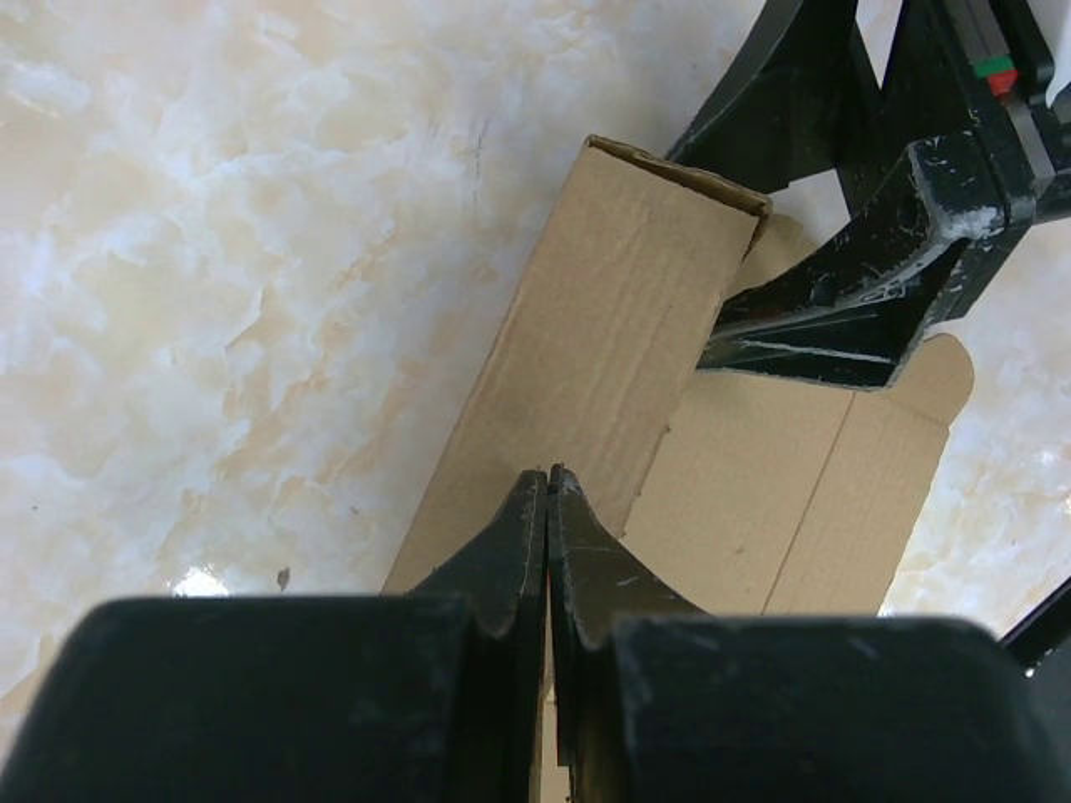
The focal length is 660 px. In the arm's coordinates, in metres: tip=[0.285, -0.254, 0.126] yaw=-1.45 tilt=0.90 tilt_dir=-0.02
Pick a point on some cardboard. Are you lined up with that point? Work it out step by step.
Cardboard: at (633, 263)
Going straight down, the gripper lands at: (505, 455)
Error right in the image ~ 0.024 m
Error up in the image ~ 0.055 m
Image right, in the arm's axes = (cos(yaw), sin(yaw)) = (cos(-1.45), sin(-1.45)) = (0.121, -0.993)
Image up, in the arm's axes = (-sin(yaw), cos(yaw)) = (0.993, 0.121)
Move = error right * image right + error up * image up = 0.024 * (0.121, -0.993) + 0.055 * (0.993, 0.121) = (0.058, -0.017) m
Target = tip + move = (0.285, -0.254) + (0.058, -0.017) = (0.343, -0.271) m
Distance to move = sqrt(0.058**2 + (-0.017)**2) = 0.060 m
Lined up (within 0.02 m)? 0.060 >= 0.02, so no
